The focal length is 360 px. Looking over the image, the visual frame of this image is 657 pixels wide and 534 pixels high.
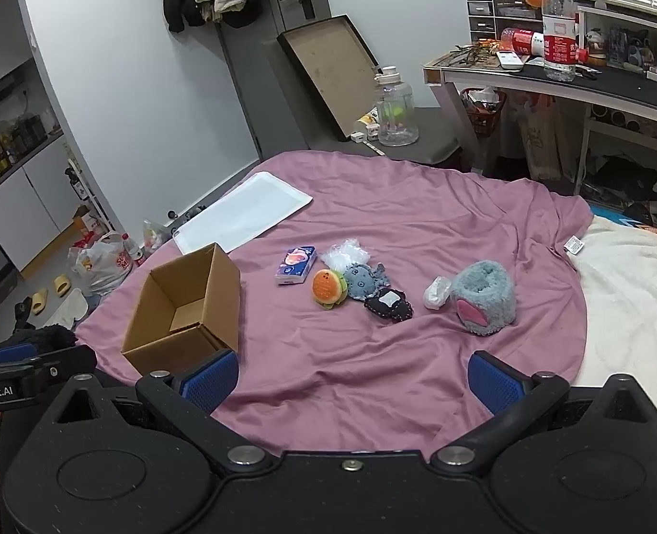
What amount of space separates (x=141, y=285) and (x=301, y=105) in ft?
2.26

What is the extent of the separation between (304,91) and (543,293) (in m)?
0.89

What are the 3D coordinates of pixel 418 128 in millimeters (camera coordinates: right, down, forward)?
(265, -418, 993)

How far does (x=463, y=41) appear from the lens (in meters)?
0.90

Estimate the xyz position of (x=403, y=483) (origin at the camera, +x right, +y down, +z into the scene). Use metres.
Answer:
(0.012, 0.035, 0.050)

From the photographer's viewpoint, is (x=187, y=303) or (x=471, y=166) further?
(x=471, y=166)

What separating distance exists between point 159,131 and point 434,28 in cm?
130.1

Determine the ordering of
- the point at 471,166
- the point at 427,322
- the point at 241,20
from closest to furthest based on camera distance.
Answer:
the point at 427,322 → the point at 471,166 → the point at 241,20

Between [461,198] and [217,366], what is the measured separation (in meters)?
0.61

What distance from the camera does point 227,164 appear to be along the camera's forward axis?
6.190 ft

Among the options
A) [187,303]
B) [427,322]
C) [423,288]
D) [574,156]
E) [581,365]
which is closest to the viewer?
[581,365]

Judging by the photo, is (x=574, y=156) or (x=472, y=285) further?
(x=574, y=156)

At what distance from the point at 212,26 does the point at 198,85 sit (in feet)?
1.10

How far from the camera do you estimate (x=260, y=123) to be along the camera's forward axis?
6.009ft

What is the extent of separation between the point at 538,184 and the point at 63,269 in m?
2.46

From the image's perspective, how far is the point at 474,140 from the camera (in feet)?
2.81

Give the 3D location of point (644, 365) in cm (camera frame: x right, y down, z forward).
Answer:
(39.9, 12.7, 30.8)

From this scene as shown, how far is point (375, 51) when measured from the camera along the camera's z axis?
112.4 centimetres

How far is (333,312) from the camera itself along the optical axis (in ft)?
1.67

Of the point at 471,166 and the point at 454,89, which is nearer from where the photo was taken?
the point at 454,89

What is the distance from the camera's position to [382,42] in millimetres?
1085

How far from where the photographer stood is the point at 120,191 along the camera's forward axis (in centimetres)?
146.1

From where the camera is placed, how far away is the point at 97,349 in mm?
599
